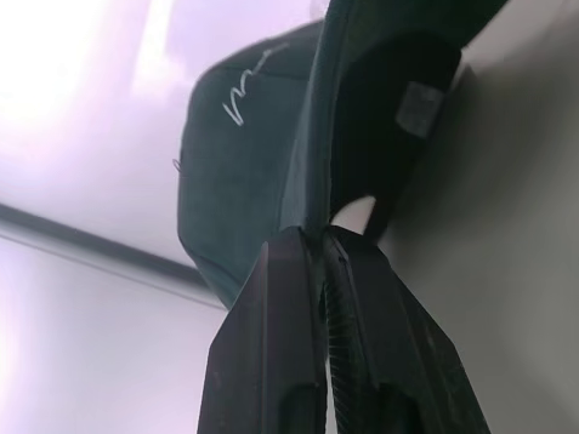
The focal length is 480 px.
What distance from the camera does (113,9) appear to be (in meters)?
0.684

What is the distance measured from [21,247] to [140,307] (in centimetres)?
23.2

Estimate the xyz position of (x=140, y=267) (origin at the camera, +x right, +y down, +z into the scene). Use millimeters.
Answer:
(-268, 90, 854)

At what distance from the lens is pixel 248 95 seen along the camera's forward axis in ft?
0.677

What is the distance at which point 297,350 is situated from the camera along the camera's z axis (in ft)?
0.210

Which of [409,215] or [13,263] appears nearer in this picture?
[409,215]

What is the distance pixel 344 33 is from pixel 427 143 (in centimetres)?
22.9

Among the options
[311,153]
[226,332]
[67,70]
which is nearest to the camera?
[226,332]

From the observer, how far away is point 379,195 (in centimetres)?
30.0

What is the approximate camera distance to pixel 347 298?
7.2cm

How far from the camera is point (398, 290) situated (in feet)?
0.244

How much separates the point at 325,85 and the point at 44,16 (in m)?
0.750

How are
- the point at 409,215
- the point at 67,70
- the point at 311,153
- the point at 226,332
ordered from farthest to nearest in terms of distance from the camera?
the point at 67,70 > the point at 409,215 > the point at 311,153 > the point at 226,332

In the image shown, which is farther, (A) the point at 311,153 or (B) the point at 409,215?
(B) the point at 409,215

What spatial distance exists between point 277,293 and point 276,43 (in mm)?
172

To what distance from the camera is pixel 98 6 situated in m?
0.681

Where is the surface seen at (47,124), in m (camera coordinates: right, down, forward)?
(-0.402, -0.155, 0.773)

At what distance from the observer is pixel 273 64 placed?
0.204 meters

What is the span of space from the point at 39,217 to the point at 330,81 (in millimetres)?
863

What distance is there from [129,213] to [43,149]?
0.601 feet

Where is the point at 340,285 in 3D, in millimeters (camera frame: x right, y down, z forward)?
(8, 11, 76)

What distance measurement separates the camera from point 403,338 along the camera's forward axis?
6.7cm

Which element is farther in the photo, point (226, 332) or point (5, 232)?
point (5, 232)
